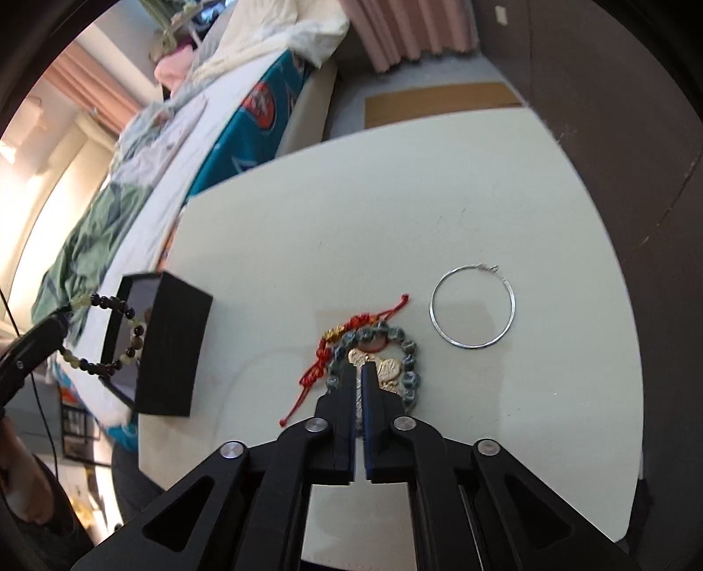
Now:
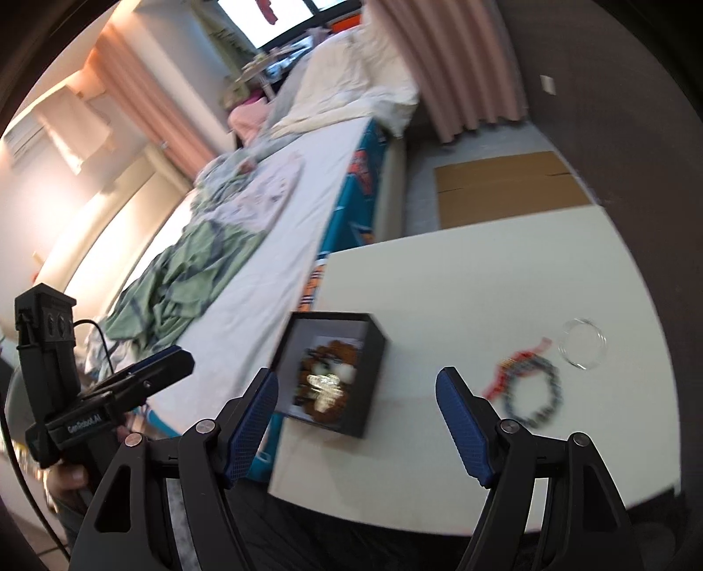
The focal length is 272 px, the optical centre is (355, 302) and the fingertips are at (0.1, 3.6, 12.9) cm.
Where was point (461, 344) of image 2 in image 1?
[296, 303]
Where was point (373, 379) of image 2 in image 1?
[196, 347]
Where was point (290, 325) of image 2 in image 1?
[128, 290]
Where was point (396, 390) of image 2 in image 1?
[217, 361]
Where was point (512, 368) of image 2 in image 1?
[341, 342]
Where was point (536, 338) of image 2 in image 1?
[397, 294]
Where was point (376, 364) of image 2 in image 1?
[199, 329]
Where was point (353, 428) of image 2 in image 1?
[159, 406]
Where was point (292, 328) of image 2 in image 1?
[129, 293]
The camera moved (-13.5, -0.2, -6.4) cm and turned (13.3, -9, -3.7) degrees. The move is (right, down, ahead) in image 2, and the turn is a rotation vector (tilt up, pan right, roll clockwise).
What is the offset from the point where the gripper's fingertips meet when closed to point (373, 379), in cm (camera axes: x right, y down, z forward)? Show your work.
Same point in image 1: (196, 347)
Lens distortion: too large to triangulate
Depth ~ 26.8 cm
Right of the camera ~ 1.8 cm
Down from the camera ~ 7.8 cm
From the fingertips = (right, down, depth) - fingertips = (1.8, 7.8, 26.8) - (0.1, 3.6, 12.9) = (1.7, 4.2, 13.9) cm
Would the fingertips close on that exact spot? no
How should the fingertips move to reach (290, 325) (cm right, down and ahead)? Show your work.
Same point in image 1: (128, 290)
Lens distortion: too large to triangulate
Depth ~ 30.9 cm
Right of the camera = (x - centre x) * depth / focal length = (290 - 355) * 30.9 / 272 = -7.4 cm
Down from the camera = (y - centre y) * depth / focal length = (325 - 302) * 30.9 / 272 = 2.6 cm
From the fingertips = (right, down, depth) - fingertips = (-7.4, 2.6, 30.9) - (0.1, 3.6, 12.9) = (-7.5, -1.0, 18.0) cm
Would the fingertips close on that exact spot? no
